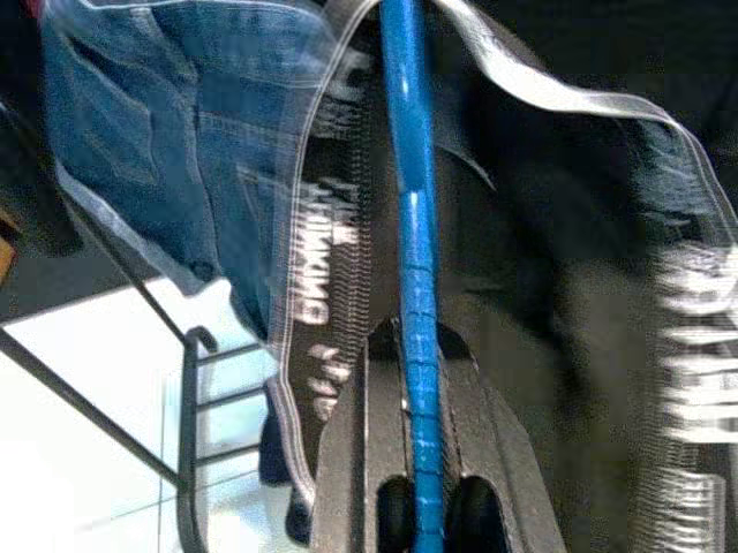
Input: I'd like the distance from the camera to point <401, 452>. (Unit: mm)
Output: 68 mm
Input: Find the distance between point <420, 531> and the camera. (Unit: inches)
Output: 2.6 in
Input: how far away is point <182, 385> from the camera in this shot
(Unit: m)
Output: 0.908 m
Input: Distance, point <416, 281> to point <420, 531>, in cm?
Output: 4.2 cm
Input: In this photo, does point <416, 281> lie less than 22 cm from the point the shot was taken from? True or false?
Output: True
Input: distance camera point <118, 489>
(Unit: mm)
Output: 810 mm
